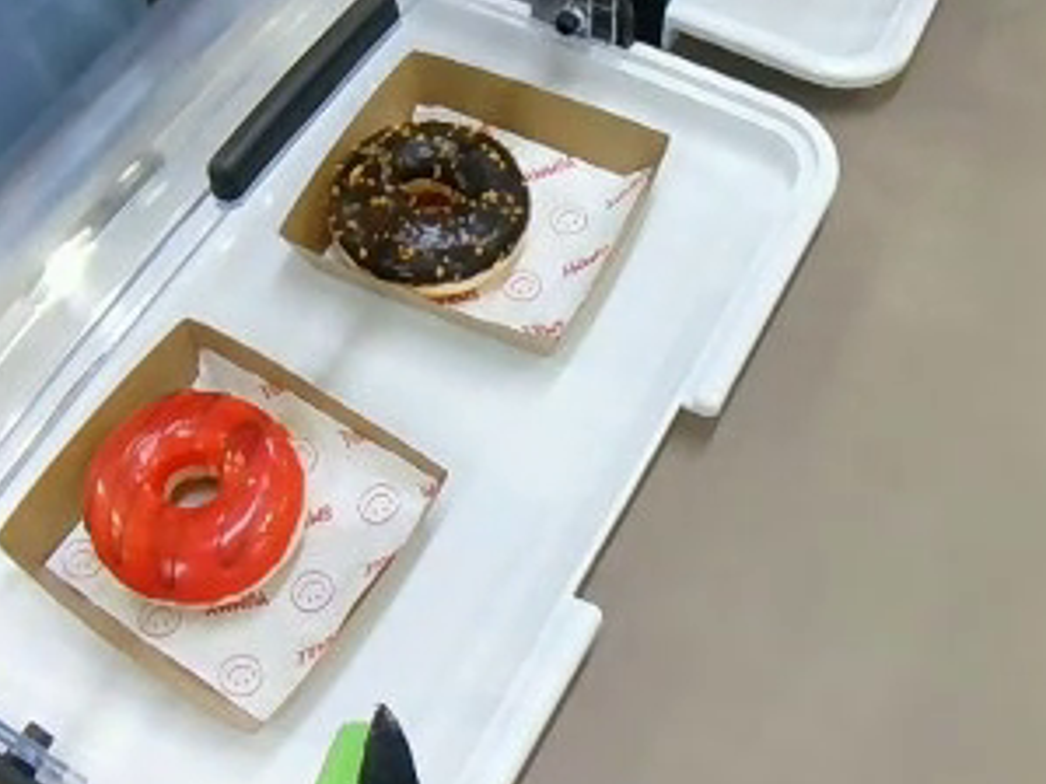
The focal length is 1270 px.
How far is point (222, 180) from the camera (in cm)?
35.9
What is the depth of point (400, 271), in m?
0.553
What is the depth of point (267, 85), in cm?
39.0
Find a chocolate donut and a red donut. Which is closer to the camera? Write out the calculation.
Chocolate donut: at (428, 201), depth: about 57.3 cm
Red donut: at (197, 484), depth: about 49.4 cm
Depths: 49.4 < 57.3
Closer to the camera: red donut
